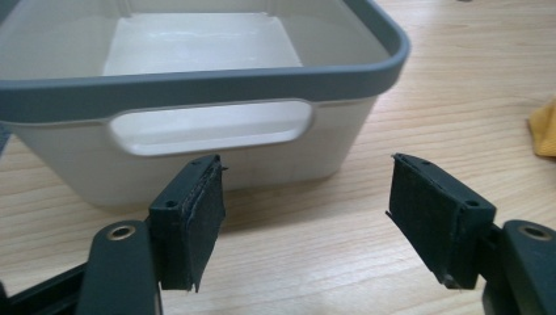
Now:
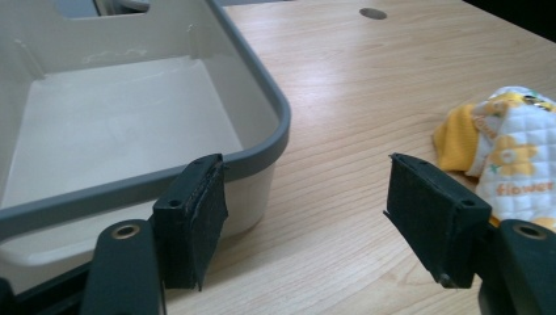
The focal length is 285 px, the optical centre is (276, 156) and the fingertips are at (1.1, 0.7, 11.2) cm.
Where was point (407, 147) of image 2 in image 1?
[497, 127]
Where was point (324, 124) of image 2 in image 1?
[404, 92]
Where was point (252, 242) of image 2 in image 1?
[328, 190]
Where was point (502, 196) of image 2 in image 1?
out of view
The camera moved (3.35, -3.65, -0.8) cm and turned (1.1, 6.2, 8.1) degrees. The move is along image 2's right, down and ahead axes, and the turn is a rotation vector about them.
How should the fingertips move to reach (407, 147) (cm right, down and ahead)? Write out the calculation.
Same point in image 1: (497, 127)
Lens distortion: small
With the camera's turn undone = (497, 127) rotated by (-1.1, -6.2, -8.1) degrees = (446, 108)
Parallax in x = 446 - 407 = 39 px
Pixels from centre = 446 - 276 = 170 px
Depth = (focal length * move right - pixels from centre * move ahead) / parallax = (285 * 3.35 - 170 * (-0.8)) / 39 = (954.75 - (-136)) / 39 = 1090.75 / 39 = 28.0 cm
Right of the camera = (x - centre x) * depth / focal length = (407 - 276) * 28.0 / 285 = 12.9 cm
Down from the camera = (y - centre y) * depth / focal length = (147 - 156) * 28.0 / 285 = -0.9 cm
Offset = (right, down, depth) - fingertips = (12.9, -0.9, 28.0) - (1.1, 0.7, 11.2) = (11.8, -1.6, 16.8) cm
Between the fingers? no
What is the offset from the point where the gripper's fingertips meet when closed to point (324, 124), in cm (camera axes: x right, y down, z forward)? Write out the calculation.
Same point in image 1: (404, 92)
Lens distortion: small
With the camera's turn undone = (404, 92) rotated by (-1.1, -6.2, -8.1) degrees = (359, 86)
Parallax in y = 86 - 124 = -38 px
Pixels from centre = 86 - 156 = -70 px
Depth = (focal length * move down - pixels from centre * move ahead) / parallax = (285 * (-3.65) - (-70) * (-0.8)) / (-38) = (-1040.25 - 56) / (-38) = -1096.25 / (-38) = 28.8 cm
Right of the camera = (x - centre x) * depth / focal length = (324 - 276) * 28.8 / 285 = 4.9 cm
Down from the camera = (y - centre y) * depth / focal length = (124 - 156) * 28.8 / 285 = -3.2 cm
Offset = (right, down, depth) - fingertips = (4.9, -3.2, 28.8) - (1.1, 0.7, 11.2) = (3.8, -3.9, 17.6) cm
Between the fingers? no
